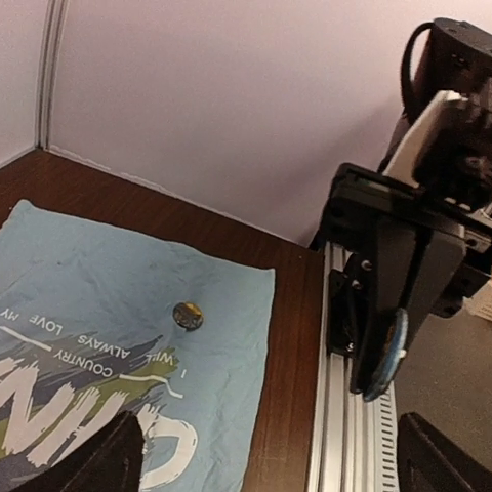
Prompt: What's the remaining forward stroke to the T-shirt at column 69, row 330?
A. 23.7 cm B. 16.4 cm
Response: A.

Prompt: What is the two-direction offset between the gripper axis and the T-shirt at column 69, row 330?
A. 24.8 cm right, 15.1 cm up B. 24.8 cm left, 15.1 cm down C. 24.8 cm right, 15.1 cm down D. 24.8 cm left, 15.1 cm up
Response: B.

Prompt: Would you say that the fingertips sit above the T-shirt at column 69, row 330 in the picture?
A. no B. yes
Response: A.

